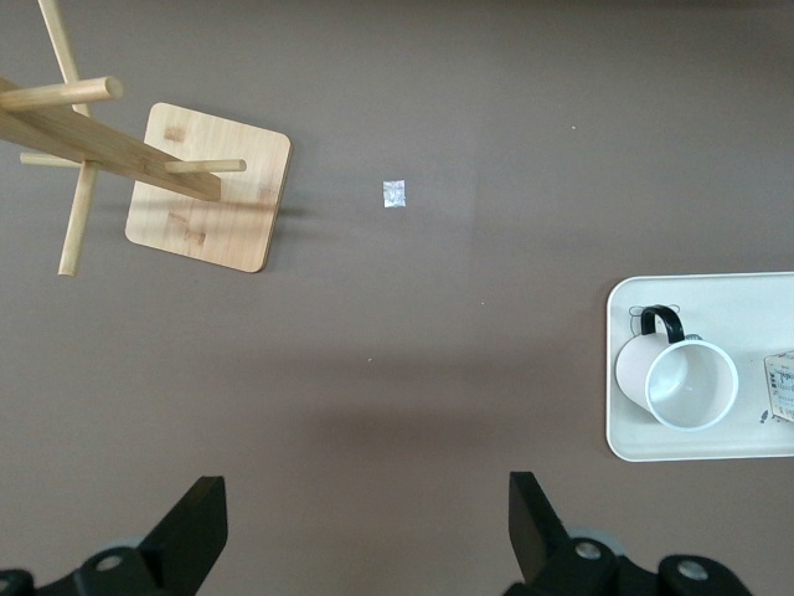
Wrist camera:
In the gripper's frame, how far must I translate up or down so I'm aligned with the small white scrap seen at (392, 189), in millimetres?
Go 157 mm up.

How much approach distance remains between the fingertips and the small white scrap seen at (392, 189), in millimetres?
Roughly 399 mm ahead of the tips.

